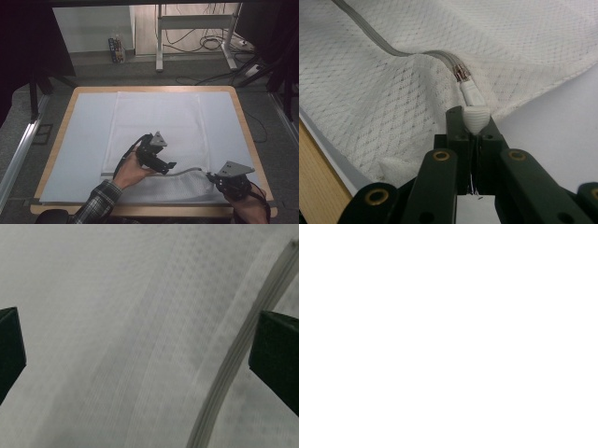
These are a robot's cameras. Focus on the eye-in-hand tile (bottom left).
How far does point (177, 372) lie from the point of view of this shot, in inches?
The estimated depth of point (177, 372) from the camera is 6.5 inches.
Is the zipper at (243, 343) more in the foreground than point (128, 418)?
Nope.
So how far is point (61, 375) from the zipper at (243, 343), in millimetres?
The straight-line distance between point (61, 375) and the zipper at (243, 343) is 120 millimetres.
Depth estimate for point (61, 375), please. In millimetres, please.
Point (61, 375) sits 152 millimetres from the camera.
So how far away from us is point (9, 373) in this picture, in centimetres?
The z-distance from the camera to point (9, 373) is 8.0 centimetres.
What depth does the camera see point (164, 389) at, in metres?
From the lens, point (164, 389) is about 0.159 metres away.
